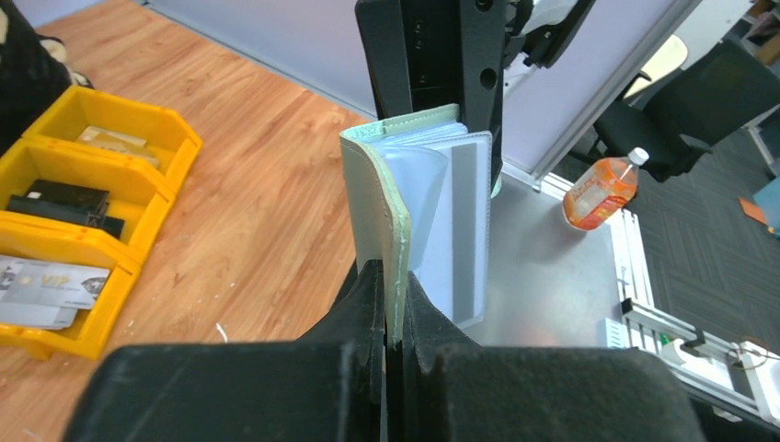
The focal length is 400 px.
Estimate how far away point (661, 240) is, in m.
2.426
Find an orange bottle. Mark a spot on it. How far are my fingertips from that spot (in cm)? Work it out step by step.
Where the fingertips would meet: pixel (395, 274), depth ≈ 14.9 cm
Orange bottle: pixel (602, 191), depth ≈ 79.9 cm
Forward = object depth - fingertip depth = 79.9 - 14.9 = 65.0 cm
Right of the fingertips ≈ 41.7 cm
Down from the fingertips ≈ -8.7 cm
Straight-line distance = √(forward² + right² + down²) = √(65.0² + 41.7² + (-8.7)²) = 77.7 cm
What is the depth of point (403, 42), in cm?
18.3
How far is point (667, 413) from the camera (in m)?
0.031
